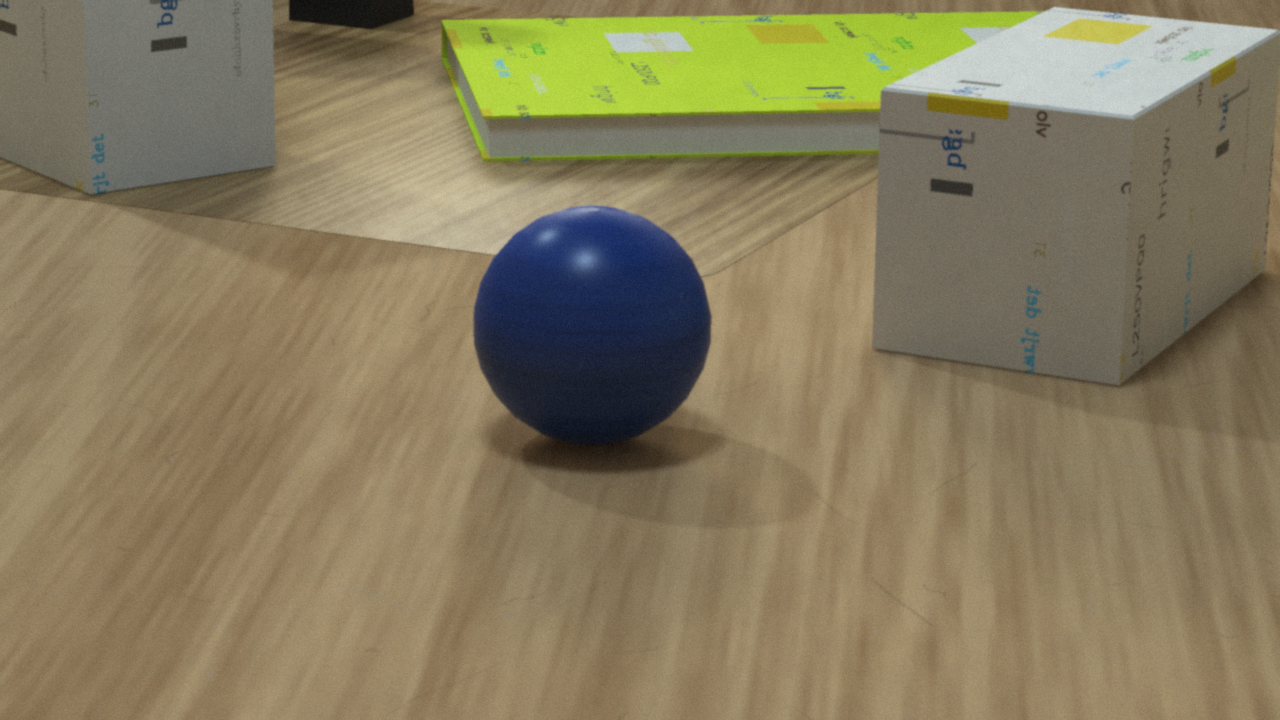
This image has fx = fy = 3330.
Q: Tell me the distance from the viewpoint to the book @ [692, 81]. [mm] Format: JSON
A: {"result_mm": 1122}
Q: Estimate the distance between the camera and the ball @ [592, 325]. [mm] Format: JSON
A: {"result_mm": 764}
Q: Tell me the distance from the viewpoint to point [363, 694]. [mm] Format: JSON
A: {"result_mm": 647}
